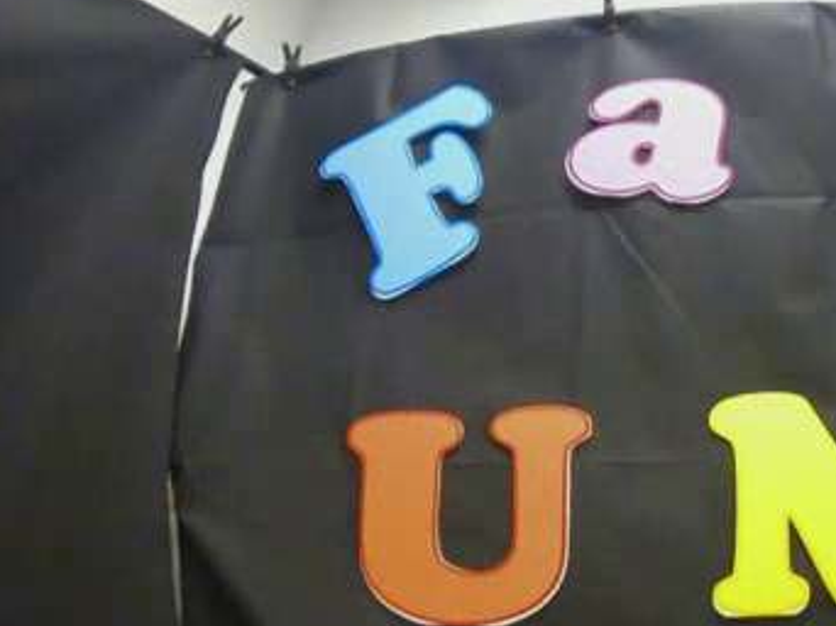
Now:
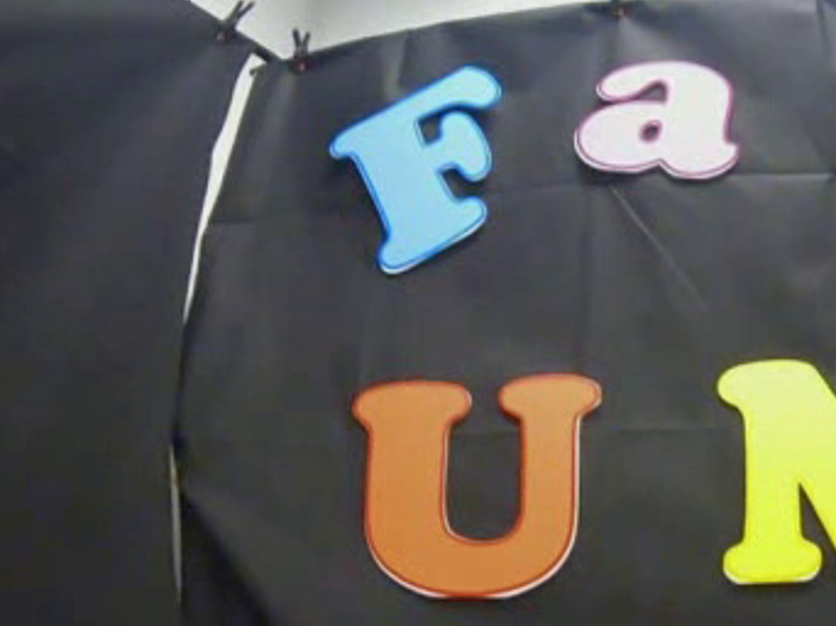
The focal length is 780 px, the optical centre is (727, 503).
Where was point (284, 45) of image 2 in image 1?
[275, 59]
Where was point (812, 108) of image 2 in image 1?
[808, 128]
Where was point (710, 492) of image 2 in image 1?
[700, 525]
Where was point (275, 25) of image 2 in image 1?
[265, 39]
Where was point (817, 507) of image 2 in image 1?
[806, 540]
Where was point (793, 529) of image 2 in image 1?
[782, 562]
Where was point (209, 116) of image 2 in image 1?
[198, 136]
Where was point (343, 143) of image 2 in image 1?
[334, 162]
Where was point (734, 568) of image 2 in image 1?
[723, 601]
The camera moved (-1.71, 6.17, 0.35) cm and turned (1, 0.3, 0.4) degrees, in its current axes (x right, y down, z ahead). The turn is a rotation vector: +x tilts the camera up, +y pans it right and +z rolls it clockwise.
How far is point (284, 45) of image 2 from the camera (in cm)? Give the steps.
Same point in image 1: (275, 59)
Lens distortion: too large to triangulate
Estimated depth ~ 111.6 cm
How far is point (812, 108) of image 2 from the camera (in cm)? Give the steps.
Same point in image 1: (808, 128)
Lens distortion: too large to triangulate
Estimated depth ~ 96.8 cm
